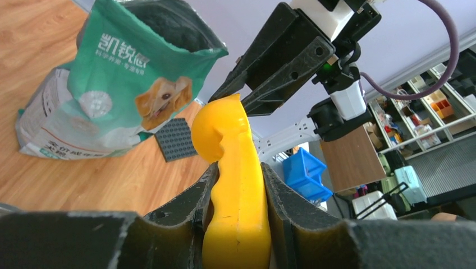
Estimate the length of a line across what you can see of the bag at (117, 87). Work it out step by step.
Actual size ~ 17.4 cm
Edge pixels: (76, 57), (165, 123)
Size in the image = sqrt((165 - 76)**2 + (123 - 57)**2) = 111 px
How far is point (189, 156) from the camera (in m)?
0.72
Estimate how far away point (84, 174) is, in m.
0.49
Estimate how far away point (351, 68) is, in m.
0.37
